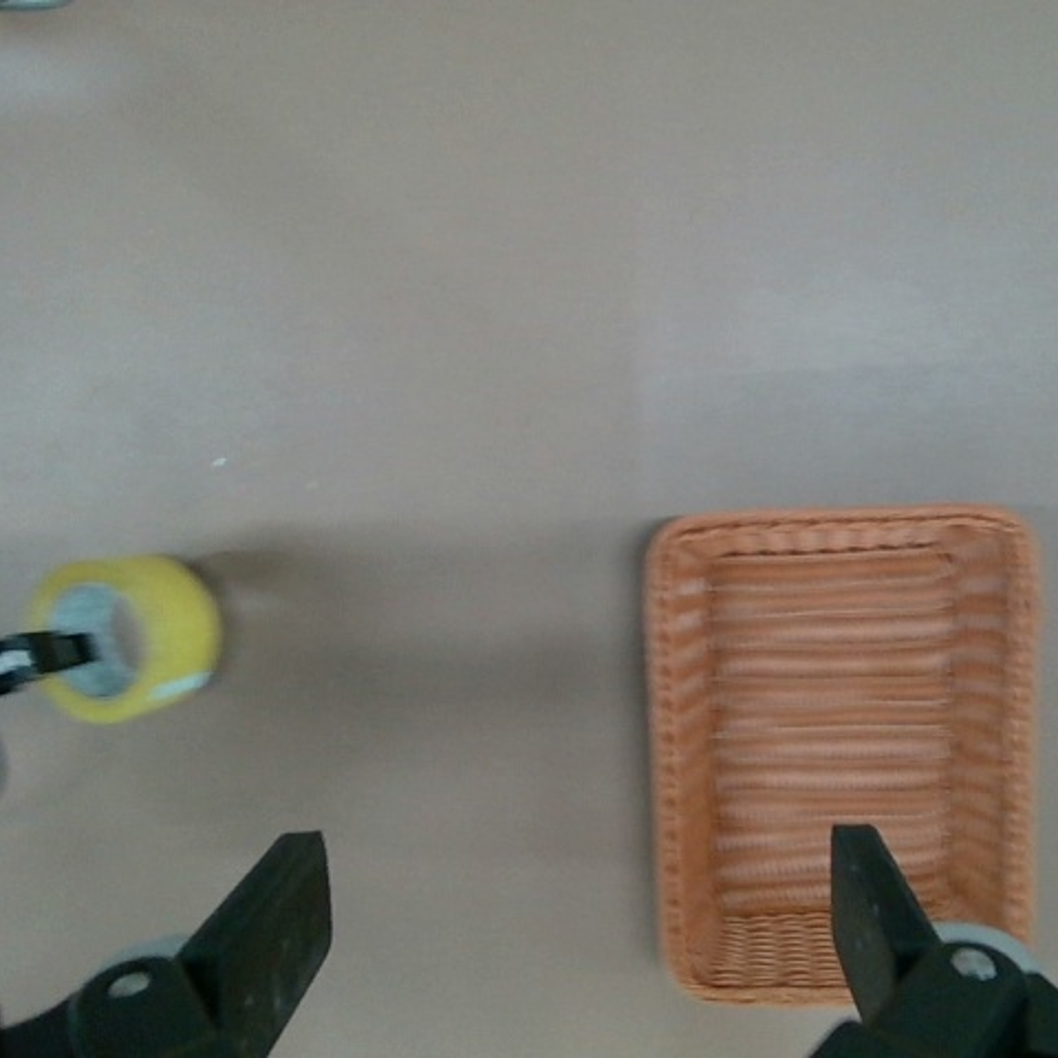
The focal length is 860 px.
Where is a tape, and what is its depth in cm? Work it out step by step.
Pixel: (144, 611)
Edge pixels: (113, 560), (143, 714)
Span in the image = sqrt((143 - 113)**2 + (714 - 560)**2) = 157 px
True span ~ 10.7 cm
Distance = focal length * true span / span in the image = 860 * 10.7 / 157 = 58.6 cm
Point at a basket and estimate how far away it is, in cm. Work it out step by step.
Pixel: (840, 655)
Edge pixels: (653, 760), (1033, 752)
Span in the image = sqrt((1033 - 653)**2 + (760 - 752)**2) = 380 px
True span ~ 24.5 cm
Distance = focal length * true span / span in the image = 860 * 24.5 / 380 = 55.4 cm
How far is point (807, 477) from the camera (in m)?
0.592
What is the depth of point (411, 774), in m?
0.642
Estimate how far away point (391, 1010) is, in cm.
66.8
